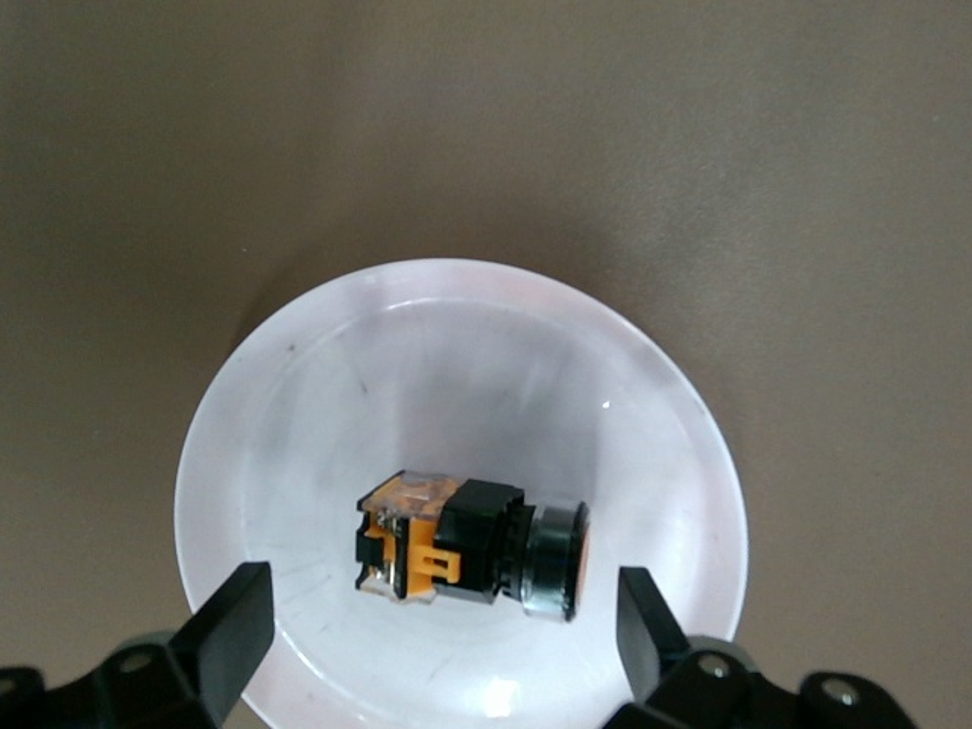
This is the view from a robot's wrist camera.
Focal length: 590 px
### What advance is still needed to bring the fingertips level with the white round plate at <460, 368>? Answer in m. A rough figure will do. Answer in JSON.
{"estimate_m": 0.03}

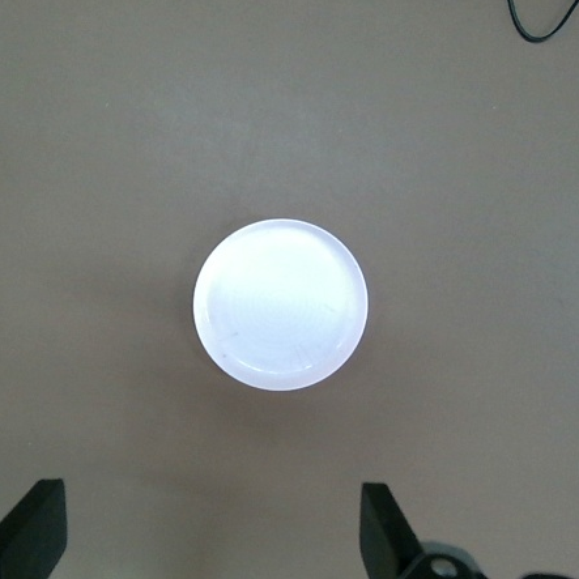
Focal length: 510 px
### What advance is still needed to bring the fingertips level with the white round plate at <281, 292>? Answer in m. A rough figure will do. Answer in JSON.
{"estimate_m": 0.39}

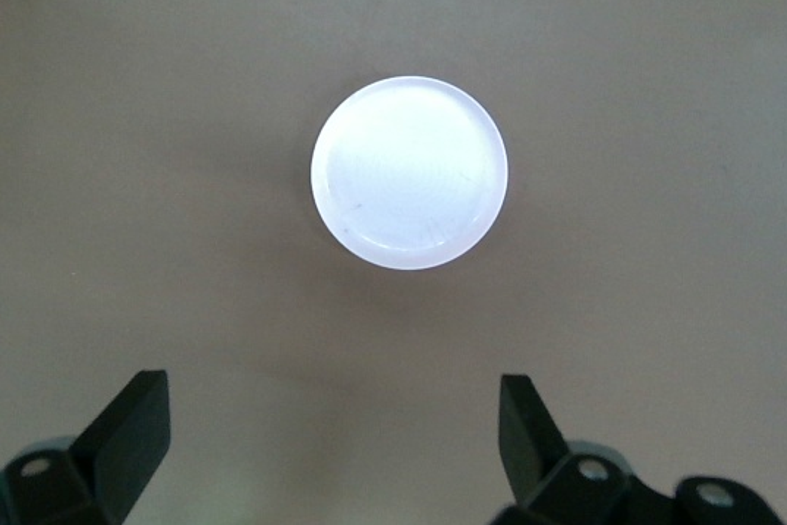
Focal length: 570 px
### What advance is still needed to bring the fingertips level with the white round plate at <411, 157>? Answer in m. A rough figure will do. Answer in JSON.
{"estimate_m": 0.39}

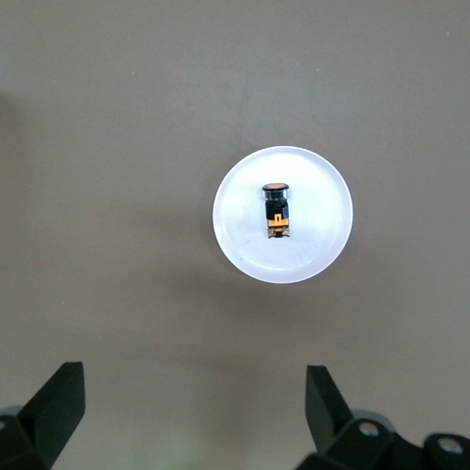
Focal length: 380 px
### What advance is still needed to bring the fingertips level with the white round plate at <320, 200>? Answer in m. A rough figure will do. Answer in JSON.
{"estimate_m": 0.35}

